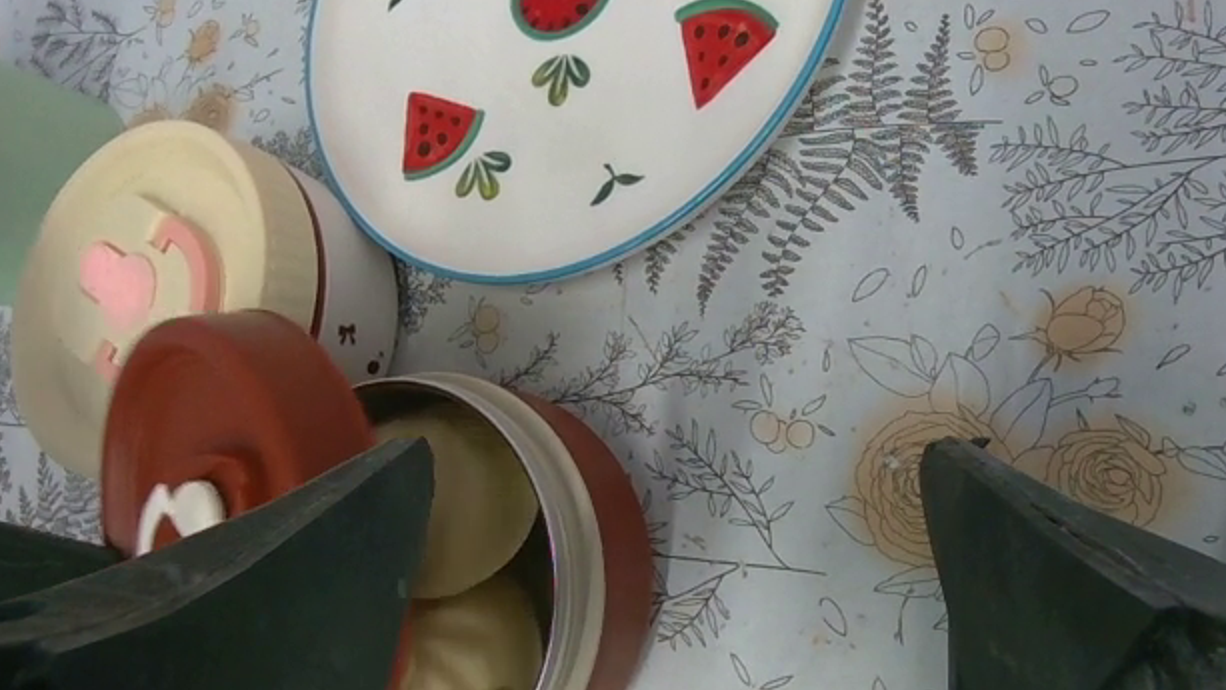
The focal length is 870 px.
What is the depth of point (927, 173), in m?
0.241
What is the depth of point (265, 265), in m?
0.249
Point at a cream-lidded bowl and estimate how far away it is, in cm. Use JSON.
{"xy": [193, 231], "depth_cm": 26.5}
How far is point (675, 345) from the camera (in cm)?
26.3
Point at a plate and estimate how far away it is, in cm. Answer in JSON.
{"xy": [581, 11], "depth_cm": 28.8}
